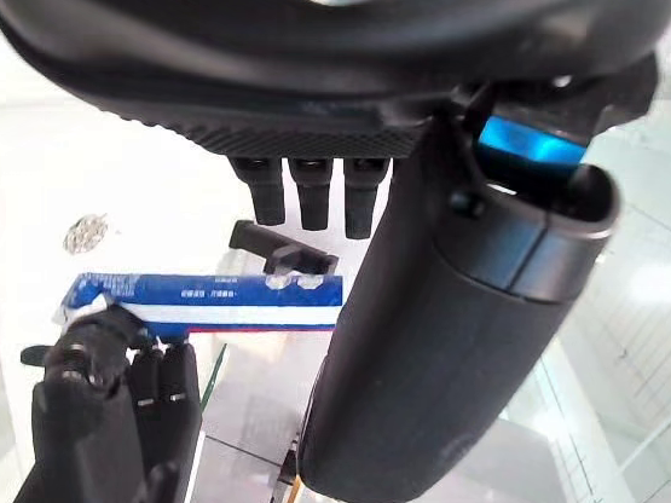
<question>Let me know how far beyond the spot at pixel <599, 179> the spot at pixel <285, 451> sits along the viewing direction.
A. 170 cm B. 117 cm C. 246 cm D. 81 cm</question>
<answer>D</answer>
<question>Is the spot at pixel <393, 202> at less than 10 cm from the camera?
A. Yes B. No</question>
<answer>A</answer>
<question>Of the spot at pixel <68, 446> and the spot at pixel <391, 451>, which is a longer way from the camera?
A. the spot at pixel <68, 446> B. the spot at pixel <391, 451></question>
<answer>A</answer>
